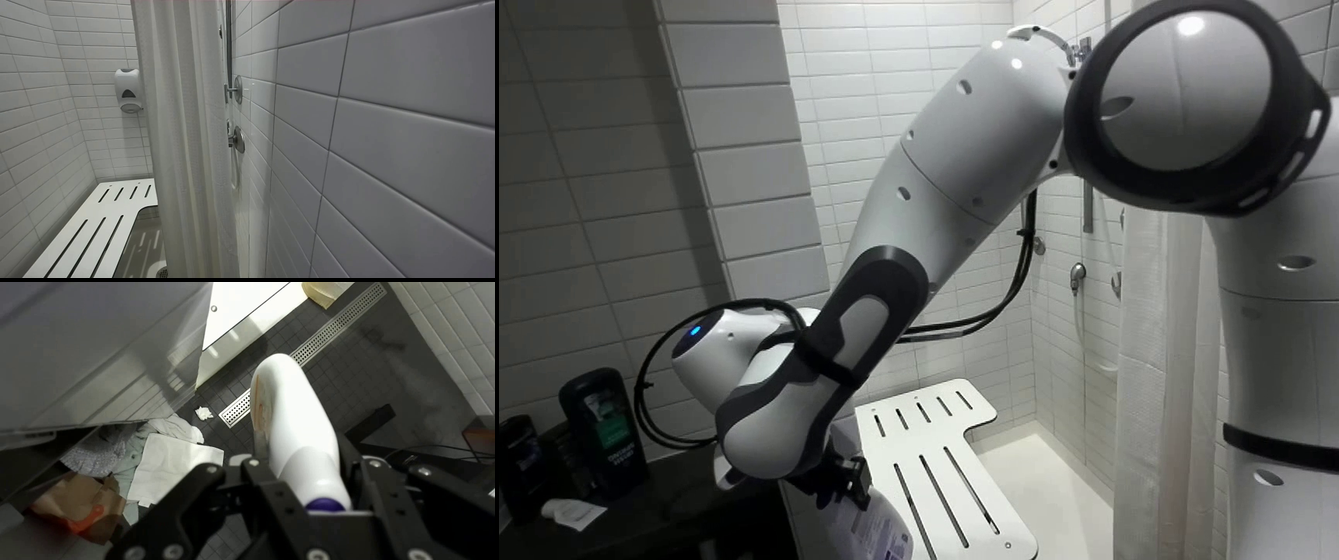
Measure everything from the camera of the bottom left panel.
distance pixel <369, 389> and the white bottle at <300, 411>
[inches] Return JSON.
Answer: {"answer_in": 48.3}
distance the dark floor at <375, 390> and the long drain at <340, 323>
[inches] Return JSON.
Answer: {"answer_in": 13.2}
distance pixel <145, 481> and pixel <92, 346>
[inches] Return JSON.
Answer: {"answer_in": 39.5}
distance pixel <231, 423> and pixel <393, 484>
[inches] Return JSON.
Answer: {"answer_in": 41.9}
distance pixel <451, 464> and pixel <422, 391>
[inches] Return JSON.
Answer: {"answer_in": 31.6}
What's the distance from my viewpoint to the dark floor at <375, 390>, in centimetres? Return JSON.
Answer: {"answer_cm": 127.0}
